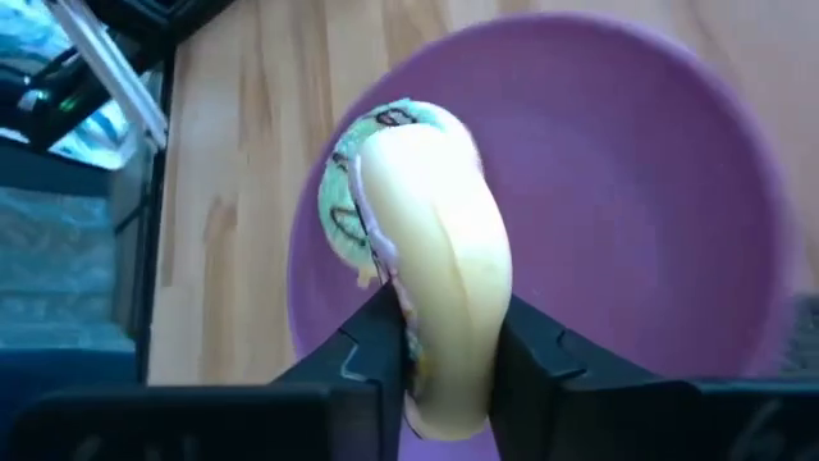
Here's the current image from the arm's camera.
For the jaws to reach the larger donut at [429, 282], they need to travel 0 inches to the left, 1 inch up and 1 inch back.
